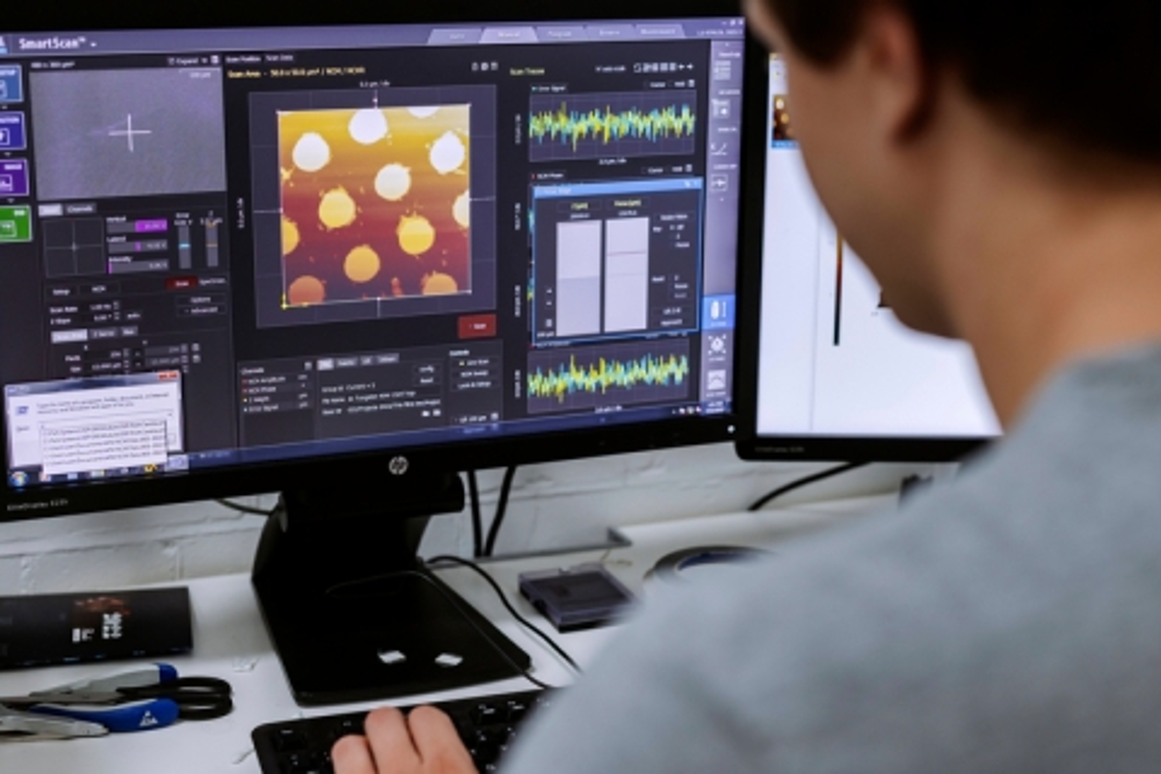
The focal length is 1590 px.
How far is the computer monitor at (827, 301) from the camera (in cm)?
139.5
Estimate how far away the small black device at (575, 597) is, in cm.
136.4
